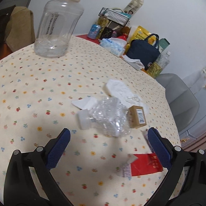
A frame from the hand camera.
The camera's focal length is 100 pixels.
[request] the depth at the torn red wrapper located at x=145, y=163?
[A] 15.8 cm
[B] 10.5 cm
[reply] A
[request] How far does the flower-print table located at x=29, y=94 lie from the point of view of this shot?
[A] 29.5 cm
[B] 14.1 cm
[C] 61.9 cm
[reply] B
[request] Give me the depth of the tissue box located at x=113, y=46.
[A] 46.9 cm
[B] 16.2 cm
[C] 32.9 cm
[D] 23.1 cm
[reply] A
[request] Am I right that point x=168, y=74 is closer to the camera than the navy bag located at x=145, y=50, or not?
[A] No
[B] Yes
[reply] A
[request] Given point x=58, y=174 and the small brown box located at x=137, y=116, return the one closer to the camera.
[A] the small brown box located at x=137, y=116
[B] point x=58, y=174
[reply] B
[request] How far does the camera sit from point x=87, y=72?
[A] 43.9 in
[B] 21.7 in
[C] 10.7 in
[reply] C
